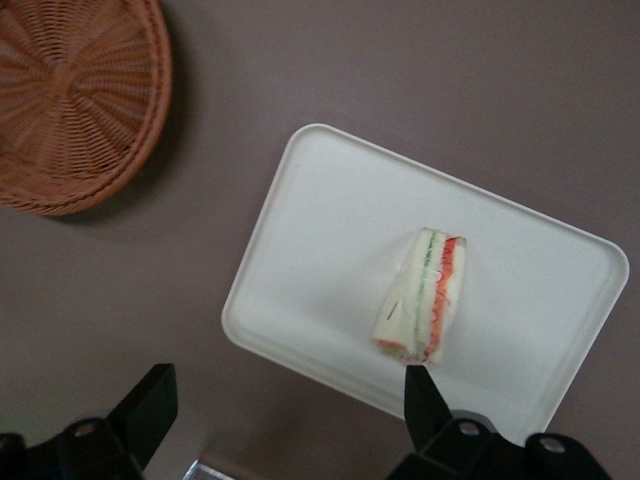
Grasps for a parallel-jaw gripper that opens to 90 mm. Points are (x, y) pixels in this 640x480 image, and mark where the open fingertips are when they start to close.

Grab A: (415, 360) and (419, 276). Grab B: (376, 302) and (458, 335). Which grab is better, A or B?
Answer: B

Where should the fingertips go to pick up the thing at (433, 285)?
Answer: [[376, 304], [460, 331]]

